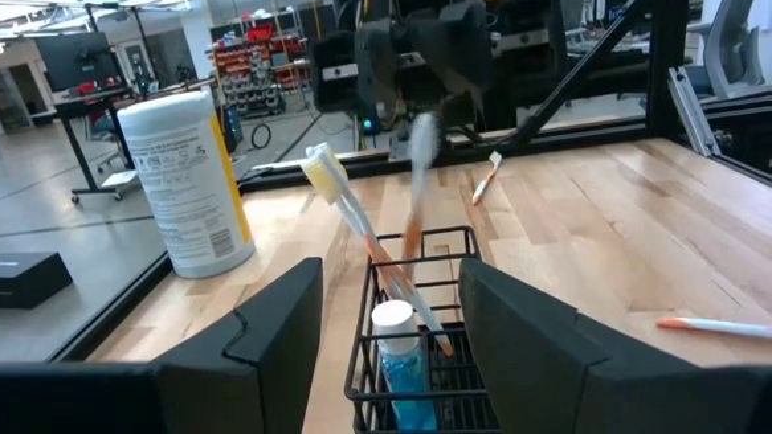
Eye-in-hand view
how far in front of the tool tip is the white-capped blue bottle, along the approach
[millimeters] Roughly is fine. Reply in plain English.
Answer:
The white-capped blue bottle is 94 mm ahead.
The white cap at <393, 322> — depth? [millimeters] Roughly is fine. Reply in plain English.
Answer:
Roughly 235 mm.
Tell me whether the white cap at <393, 322> is left or right of the end effector. Reply in plain English.
Answer:
The white cap at <393, 322>? right.
Which way is the white-capped blue bottle from the fingertips, left or right, and how far? [millimeters] Roughly is fine. Reply in plain English.
Answer:
Looks like 18 mm to the right.
In this wrist-cam shot, should you move up or down to point straight at the white cap at <393, 322>? Reply in plain English.
Answer:
The answer is down.
